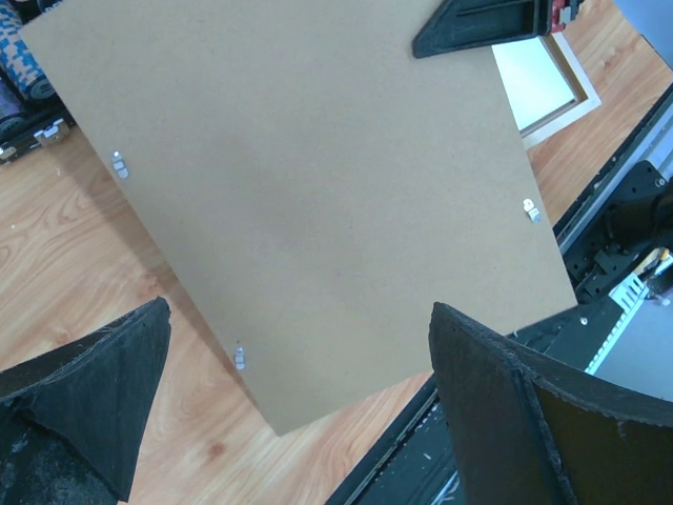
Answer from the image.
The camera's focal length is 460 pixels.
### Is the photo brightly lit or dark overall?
The photo is brightly lit overall.

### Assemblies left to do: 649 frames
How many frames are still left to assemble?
There are 649 frames left to assemble.

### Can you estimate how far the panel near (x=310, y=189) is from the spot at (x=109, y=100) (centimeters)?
Approximately 17 cm.

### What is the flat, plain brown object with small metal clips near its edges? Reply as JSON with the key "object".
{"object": "backing board"}

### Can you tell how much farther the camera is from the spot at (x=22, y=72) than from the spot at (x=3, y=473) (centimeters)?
It's 31 cm farther away.

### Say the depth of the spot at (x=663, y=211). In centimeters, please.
Somewhere near 50 cm.

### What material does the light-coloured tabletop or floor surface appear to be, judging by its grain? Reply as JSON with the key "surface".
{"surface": "wood"}

